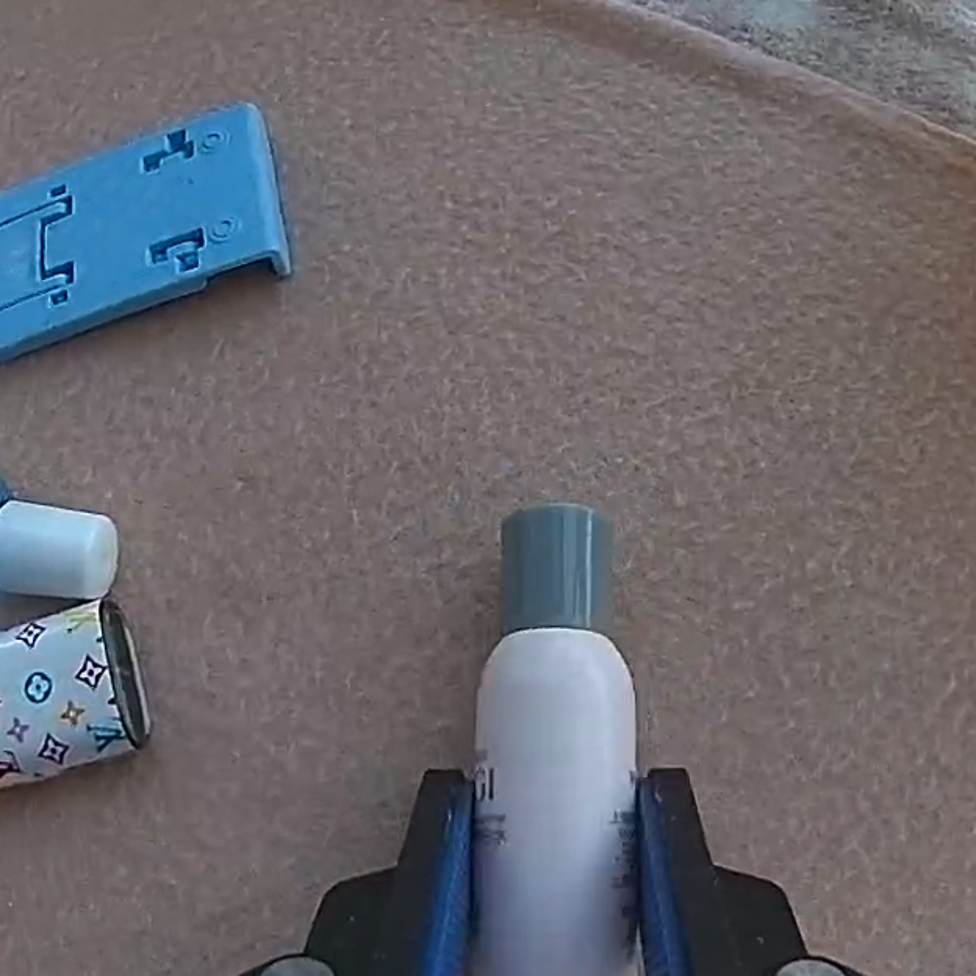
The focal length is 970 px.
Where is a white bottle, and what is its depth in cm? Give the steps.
Location: (559, 809)
Endpoints: (474, 789), (637, 789)
Apparent span = 637 − 474 = 163 px
Real span ≈ 2.0 cm
Depth = focal length × real span / apparent span = 970 × 2.0 / 163 = 11.9 cm
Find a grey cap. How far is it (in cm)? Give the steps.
Location: (559, 562)
Endpoints: (501, 570), (610, 570)
Apparent span = 610 − 501 = 109 px
Real span ≈ 1.5 cm
Depth = focal length × real span / apparent span = 970 × 1.5 / 109 = 13.3 cm
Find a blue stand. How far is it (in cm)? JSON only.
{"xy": [93, 243], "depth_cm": 15.0}
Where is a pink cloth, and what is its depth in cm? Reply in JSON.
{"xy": [862, 562], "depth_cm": 14.5}
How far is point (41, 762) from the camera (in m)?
0.12
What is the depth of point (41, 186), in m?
0.15
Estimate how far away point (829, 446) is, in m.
0.15
